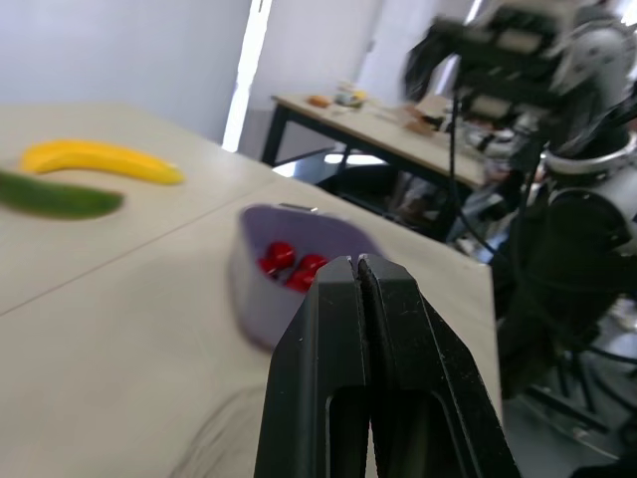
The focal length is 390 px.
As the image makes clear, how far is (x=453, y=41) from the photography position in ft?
0.727

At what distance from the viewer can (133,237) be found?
413 mm

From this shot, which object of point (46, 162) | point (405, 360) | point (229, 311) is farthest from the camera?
point (46, 162)

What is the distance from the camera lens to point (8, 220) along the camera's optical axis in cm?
37.4

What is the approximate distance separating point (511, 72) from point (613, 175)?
17.2 cm

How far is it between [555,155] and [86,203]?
0.458 meters

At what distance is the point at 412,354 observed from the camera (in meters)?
0.061

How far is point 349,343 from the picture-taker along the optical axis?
63 mm

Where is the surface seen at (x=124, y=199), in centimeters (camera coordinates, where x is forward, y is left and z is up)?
(45.7, 22.9, 4.3)

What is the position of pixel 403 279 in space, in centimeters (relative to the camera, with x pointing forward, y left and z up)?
(7.4, -1.6, -0.8)

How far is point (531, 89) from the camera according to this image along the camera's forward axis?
0.225m

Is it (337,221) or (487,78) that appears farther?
(337,221)

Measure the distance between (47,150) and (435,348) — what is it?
541 millimetres

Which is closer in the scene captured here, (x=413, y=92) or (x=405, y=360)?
(x=405, y=360)

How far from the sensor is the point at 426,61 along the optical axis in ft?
0.709

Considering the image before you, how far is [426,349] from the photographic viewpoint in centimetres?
6.2

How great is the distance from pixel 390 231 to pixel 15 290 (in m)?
0.517

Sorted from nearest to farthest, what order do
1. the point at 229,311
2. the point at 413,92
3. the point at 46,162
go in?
the point at 413,92, the point at 229,311, the point at 46,162

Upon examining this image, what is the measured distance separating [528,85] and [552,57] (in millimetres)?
18

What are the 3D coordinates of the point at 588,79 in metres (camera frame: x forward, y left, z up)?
(0.284, -0.197, 0.115)

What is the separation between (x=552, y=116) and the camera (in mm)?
240

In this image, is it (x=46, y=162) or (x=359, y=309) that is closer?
(x=359, y=309)

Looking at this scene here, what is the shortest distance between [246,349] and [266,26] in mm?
1199
